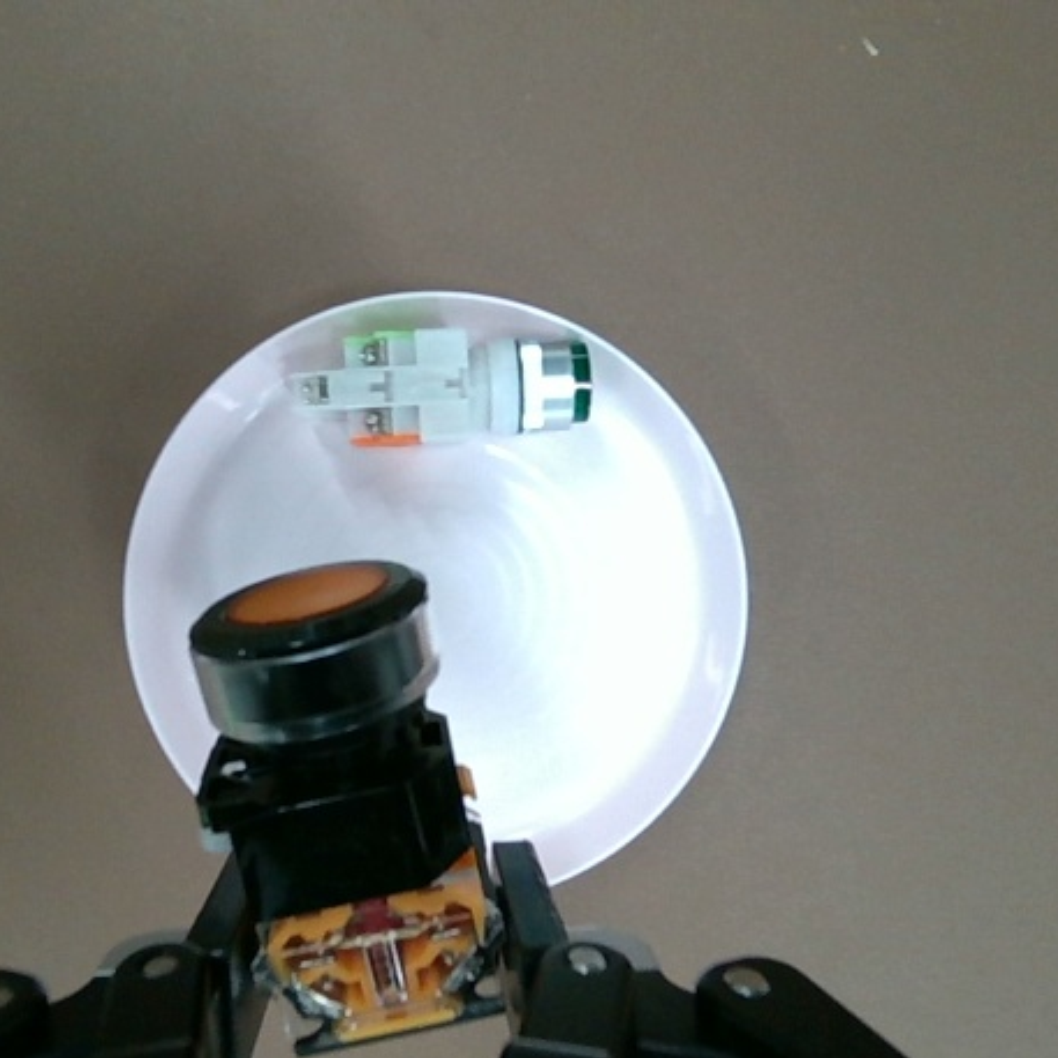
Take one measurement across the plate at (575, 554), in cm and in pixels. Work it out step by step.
Actual size ~ 18.3 cm
Edges: (143, 491), (744, 645)
Apparent size = sqrt((744 - 143)**2 + (645 - 491)**2) = 620 px
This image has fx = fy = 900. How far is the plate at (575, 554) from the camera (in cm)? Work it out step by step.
Distance from the camera = focal length * actual size / apparent size = 900 * 18.3 / 620 = 26.6 cm
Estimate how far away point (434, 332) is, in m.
0.237
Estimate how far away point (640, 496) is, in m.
0.271
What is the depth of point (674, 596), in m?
0.274
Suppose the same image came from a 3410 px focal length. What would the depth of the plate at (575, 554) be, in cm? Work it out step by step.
Distance from the camera = focal length * actual size / apparent size = 3410 * 18.3 / 620 = 100.7 cm
